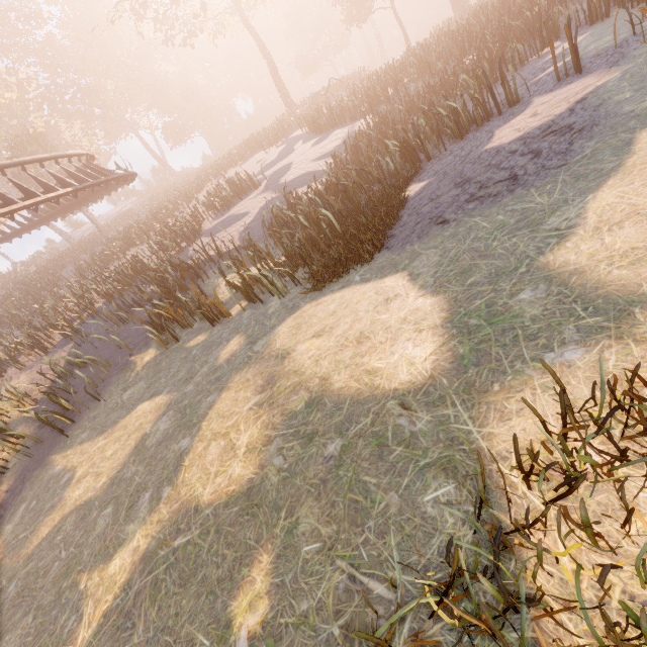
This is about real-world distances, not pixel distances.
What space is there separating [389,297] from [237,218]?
13.1m

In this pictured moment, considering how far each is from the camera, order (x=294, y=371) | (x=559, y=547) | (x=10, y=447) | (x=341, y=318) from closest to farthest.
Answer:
(x=559, y=547) < (x=294, y=371) < (x=341, y=318) < (x=10, y=447)

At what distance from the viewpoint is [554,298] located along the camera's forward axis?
2.94 m

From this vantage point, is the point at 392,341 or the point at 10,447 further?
the point at 10,447

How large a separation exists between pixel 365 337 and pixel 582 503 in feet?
9.65

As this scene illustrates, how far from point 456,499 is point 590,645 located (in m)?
0.82

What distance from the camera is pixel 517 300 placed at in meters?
3.19

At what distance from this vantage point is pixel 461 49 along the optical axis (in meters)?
15.3

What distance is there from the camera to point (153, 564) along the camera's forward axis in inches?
132

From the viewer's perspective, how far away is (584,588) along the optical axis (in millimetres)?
1527

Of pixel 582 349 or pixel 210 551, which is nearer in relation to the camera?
pixel 582 349

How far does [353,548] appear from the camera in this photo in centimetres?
229

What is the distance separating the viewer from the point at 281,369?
497cm

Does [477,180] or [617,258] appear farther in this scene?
[477,180]

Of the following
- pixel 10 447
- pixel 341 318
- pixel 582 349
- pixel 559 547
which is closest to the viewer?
pixel 559 547

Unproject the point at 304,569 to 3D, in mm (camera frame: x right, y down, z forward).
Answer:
(-137, 1807, 2375)

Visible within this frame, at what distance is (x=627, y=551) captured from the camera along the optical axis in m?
1.54

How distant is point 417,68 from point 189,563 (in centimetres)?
2477

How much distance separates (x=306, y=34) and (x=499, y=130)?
5967cm

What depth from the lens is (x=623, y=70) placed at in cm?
612

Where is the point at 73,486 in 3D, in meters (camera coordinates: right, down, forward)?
(-4.86, 3.17, 6.29)

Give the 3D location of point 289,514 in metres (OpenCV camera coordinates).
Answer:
(-0.30, 1.67, 2.83)

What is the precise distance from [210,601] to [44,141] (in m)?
46.0
